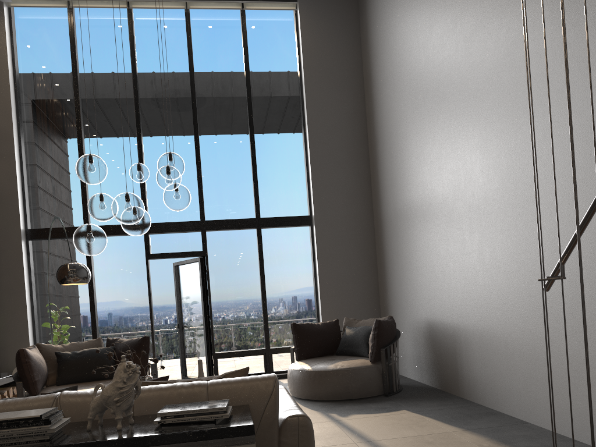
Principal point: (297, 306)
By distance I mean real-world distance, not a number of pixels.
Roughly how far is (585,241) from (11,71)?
25.7 feet

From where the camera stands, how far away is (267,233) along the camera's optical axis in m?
8.09

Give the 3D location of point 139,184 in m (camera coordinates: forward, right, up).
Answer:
(7.81, -2.42, 1.86)

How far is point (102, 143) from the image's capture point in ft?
25.4

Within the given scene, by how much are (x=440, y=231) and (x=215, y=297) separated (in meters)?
3.74

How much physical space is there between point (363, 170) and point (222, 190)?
2.24 meters

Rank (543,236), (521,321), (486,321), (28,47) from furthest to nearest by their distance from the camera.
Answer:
(28,47)
(486,321)
(521,321)
(543,236)

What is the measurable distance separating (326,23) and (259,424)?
7.55 metres

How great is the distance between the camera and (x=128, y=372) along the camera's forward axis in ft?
6.51

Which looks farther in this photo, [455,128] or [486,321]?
[455,128]

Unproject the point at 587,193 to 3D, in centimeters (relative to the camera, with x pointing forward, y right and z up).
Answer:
(340, 194, 75)

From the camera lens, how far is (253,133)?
314 inches

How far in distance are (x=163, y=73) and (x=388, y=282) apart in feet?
15.5

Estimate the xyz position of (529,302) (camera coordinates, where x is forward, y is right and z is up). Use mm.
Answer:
(4135, 1882, 33)

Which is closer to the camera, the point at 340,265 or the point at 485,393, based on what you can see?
the point at 485,393

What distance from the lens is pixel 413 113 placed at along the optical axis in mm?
6195

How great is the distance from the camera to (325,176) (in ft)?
26.1

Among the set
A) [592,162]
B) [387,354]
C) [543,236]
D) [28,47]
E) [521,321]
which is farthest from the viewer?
[28,47]

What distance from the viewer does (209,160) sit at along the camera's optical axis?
314 inches

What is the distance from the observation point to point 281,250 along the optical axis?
26.6 ft

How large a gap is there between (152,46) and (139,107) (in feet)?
3.18

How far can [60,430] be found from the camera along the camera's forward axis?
6.61 ft
